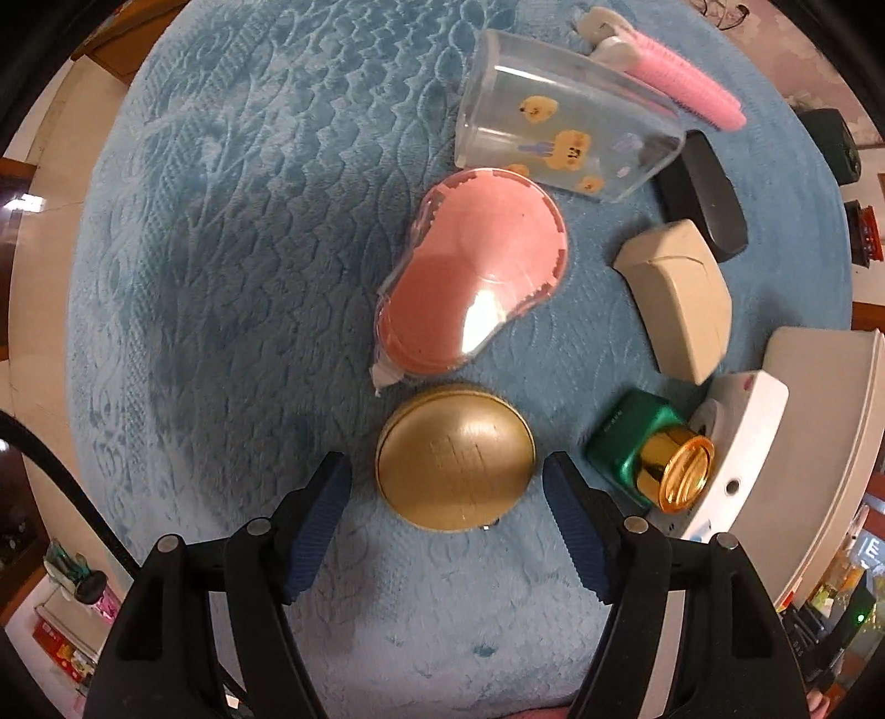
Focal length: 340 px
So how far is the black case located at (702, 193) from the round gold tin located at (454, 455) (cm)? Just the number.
14.3
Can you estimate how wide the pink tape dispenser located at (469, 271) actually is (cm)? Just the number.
4.0
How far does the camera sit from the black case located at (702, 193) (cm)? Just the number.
9.5
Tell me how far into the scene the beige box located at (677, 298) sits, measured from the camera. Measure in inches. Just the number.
3.8
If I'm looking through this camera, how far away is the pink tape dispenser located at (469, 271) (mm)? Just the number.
94
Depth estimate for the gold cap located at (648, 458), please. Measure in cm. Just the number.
10.2
